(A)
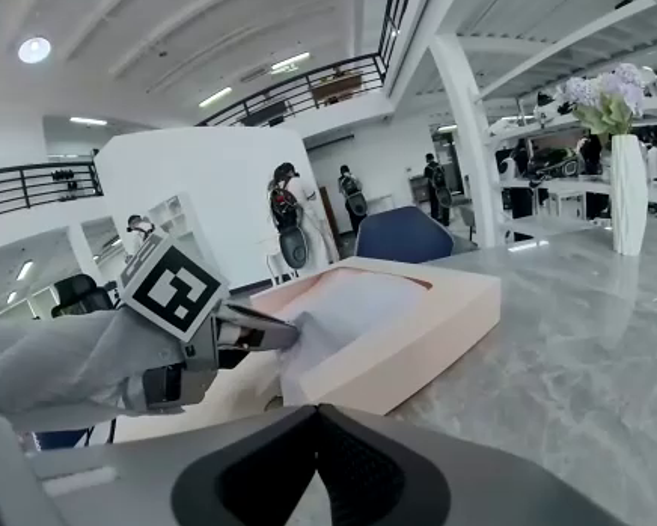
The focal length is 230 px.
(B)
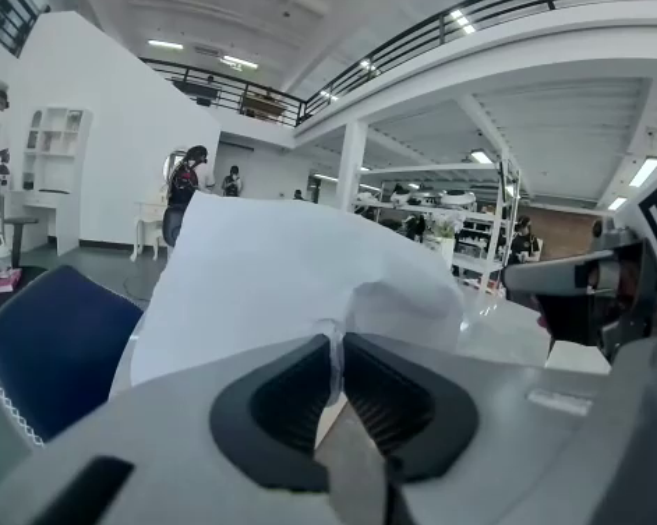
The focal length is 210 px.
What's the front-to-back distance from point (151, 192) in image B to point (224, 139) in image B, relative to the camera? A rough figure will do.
6 ft.
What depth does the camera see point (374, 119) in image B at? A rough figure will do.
8 ft.
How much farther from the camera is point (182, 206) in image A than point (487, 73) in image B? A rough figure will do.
7 ft.
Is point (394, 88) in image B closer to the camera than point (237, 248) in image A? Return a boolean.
True
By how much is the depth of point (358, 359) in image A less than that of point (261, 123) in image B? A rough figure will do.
12 ft.
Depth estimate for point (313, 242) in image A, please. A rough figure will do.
8 ft.
